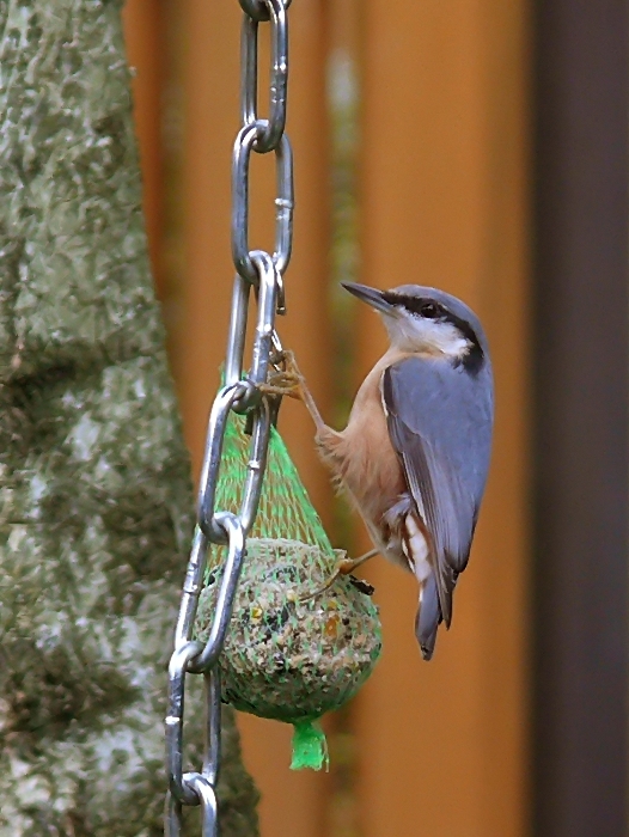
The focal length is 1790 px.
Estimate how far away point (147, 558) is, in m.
0.653
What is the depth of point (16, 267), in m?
0.642
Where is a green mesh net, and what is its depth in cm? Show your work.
Location: (279, 610)
Opposite edges: (238, 416), (317, 768)
Apparent size = √((317 − 238)² + (768 − 416)²) = 361 px
True size ≈ 11.5 cm
Distance = focal length × true size / apparent size = 1790 × 11.5 / 361 = 57.0 cm
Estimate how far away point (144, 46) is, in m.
0.785
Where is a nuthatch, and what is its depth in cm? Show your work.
Location: (420, 440)
Opposite edges: (416, 286), (427, 659)
Apparent size = √((427 − 416)² + (659 − 286)²) = 373 px
True size ≈ 13.9 cm
Distance = focal length × true size / apparent size = 1790 × 13.9 / 373 = 66.7 cm
